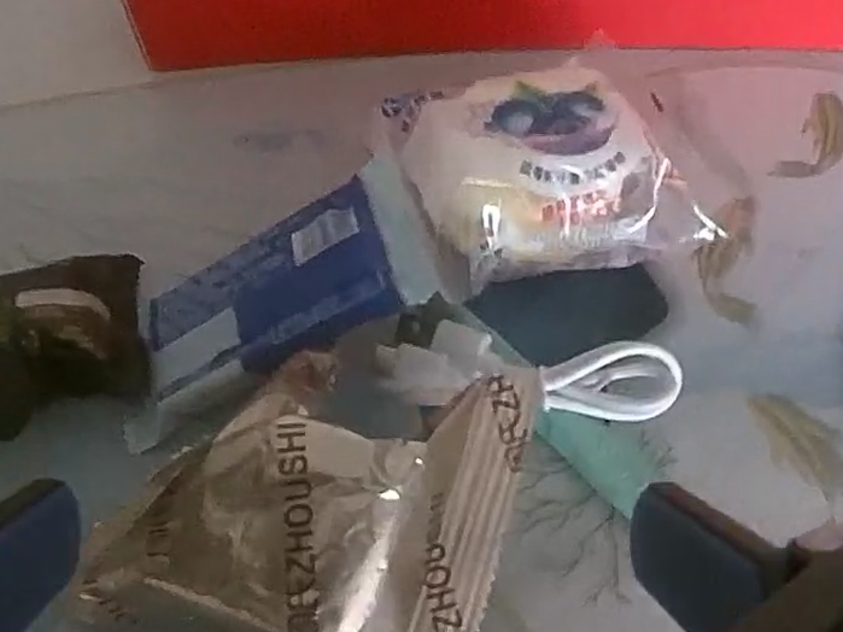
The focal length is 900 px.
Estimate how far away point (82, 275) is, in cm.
25.7
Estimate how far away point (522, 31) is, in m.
0.318
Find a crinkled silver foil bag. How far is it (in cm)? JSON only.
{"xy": [302, 532], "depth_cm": 17.3}
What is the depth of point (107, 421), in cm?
25.0
